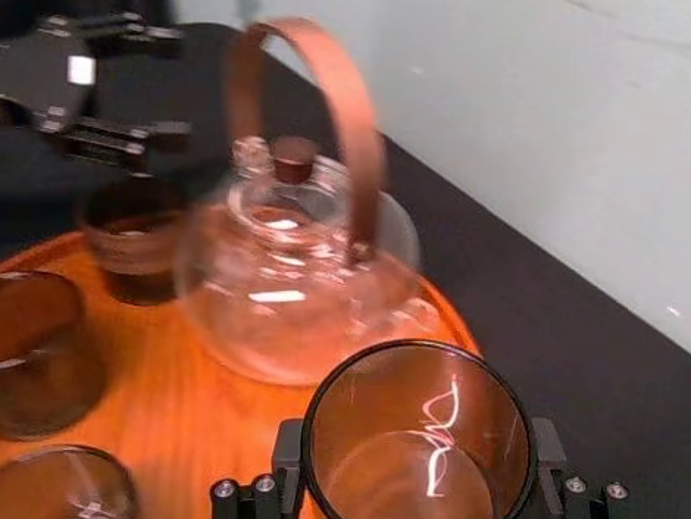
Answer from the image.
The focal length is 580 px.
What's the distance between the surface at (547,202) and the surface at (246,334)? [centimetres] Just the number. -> 25.9
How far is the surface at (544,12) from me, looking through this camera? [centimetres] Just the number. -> 38.9
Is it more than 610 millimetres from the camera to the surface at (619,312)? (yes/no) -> no
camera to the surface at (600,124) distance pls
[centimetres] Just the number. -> 37.9
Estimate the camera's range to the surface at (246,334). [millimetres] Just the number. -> 315
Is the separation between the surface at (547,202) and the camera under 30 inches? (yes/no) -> yes
